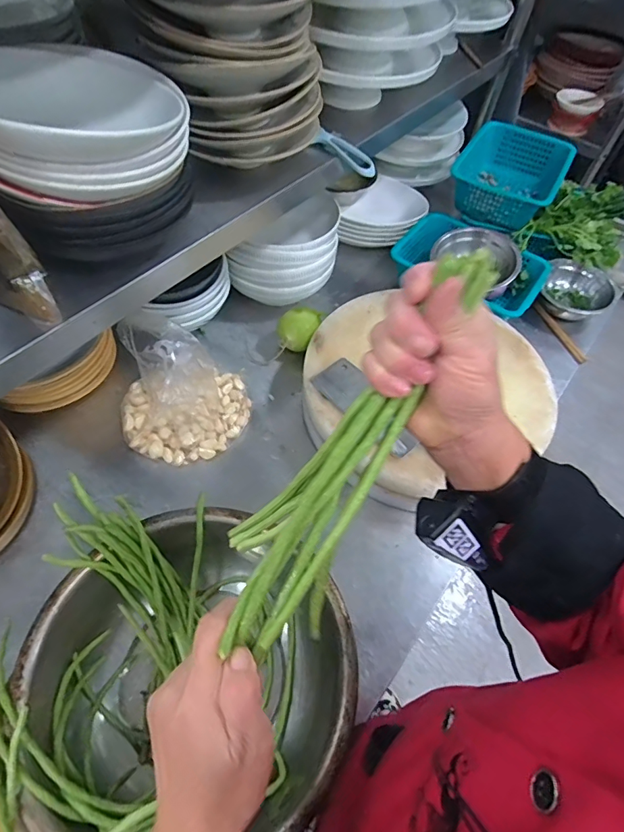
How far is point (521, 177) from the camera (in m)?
0.987
